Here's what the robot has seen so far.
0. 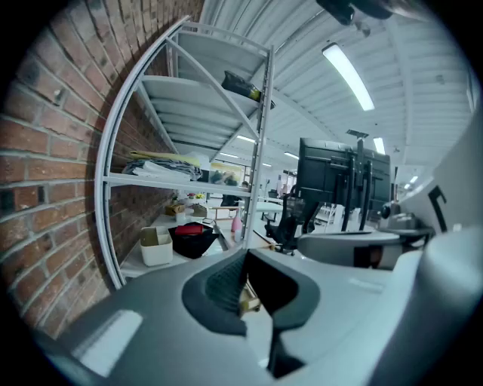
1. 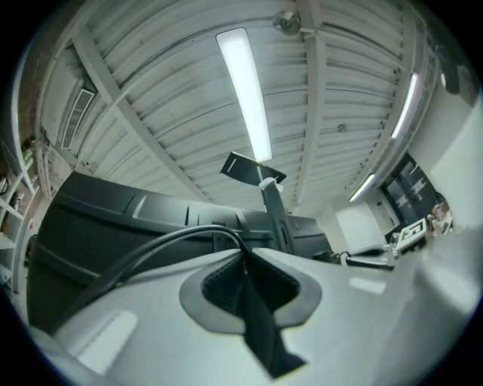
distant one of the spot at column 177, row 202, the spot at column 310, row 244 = The spot at column 310, row 244.
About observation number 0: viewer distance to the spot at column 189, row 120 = 650 mm.
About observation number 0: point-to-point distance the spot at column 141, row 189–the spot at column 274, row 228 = 1364 mm.
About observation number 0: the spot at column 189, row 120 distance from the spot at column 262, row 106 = 509 mm.
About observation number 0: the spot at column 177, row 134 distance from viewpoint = 871 mm.
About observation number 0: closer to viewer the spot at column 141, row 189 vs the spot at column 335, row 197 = The spot at column 141, row 189.
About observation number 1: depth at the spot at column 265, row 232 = 349 mm.
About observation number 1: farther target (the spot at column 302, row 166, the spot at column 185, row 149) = The spot at column 302, row 166.
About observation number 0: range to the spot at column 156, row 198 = 963 mm.
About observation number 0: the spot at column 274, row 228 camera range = 1328 mm.
